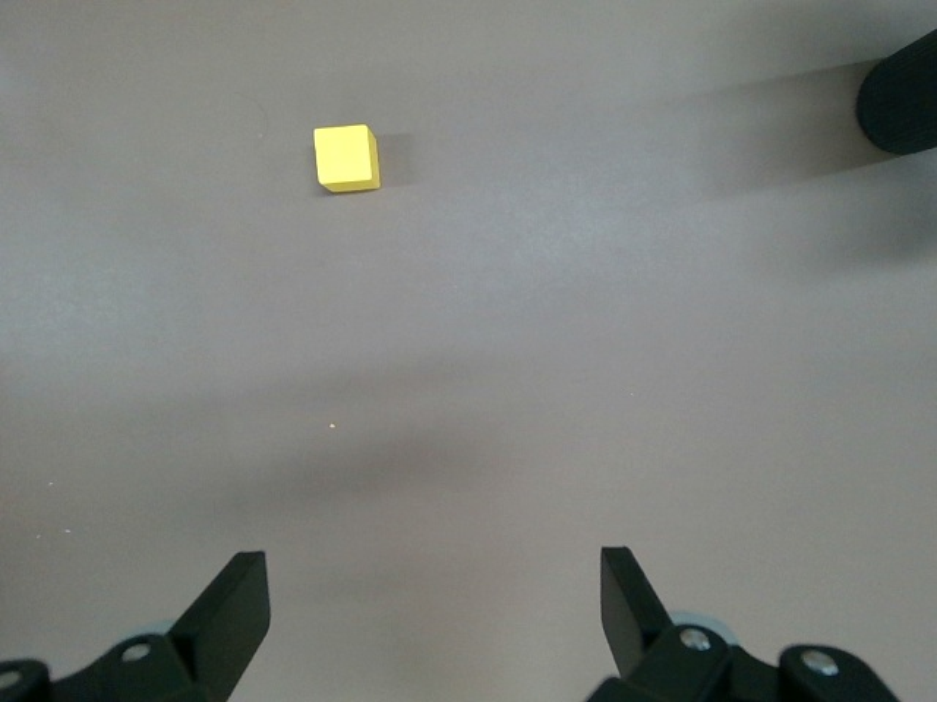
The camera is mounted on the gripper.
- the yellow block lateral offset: left by 9.9 centimetres
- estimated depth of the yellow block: 50.9 centimetres
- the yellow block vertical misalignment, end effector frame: up by 20.2 centimetres
